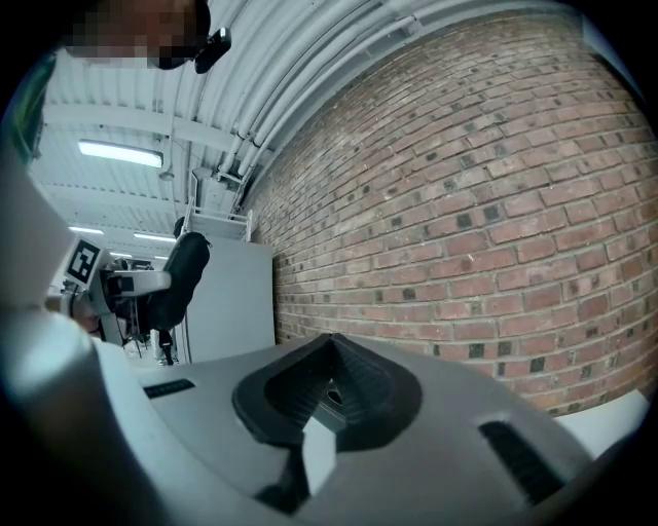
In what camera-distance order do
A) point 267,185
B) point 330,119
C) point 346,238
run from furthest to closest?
point 267,185 > point 330,119 > point 346,238

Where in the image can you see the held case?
(185, 274)

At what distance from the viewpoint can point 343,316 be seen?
0.609 meters

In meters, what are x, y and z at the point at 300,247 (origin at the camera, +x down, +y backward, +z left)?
(-0.069, -0.875, 0.170)

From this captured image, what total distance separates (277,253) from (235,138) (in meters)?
1.144

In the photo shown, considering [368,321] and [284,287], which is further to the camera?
[284,287]

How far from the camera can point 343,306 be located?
61.4 centimetres

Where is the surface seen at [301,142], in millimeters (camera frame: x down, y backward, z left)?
(-916, -1036, 224)

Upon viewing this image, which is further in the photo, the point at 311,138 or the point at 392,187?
the point at 311,138

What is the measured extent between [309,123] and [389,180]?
1.000m

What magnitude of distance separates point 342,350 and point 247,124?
1.614 metres

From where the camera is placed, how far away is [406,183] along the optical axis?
46.6 centimetres

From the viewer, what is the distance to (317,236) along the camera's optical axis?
2.554 ft

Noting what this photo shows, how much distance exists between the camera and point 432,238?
1.324 ft

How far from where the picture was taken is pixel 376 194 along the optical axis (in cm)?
54.8

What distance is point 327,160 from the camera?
0.779 meters

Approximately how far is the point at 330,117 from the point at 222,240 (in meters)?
1.033

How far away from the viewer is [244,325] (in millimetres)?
771
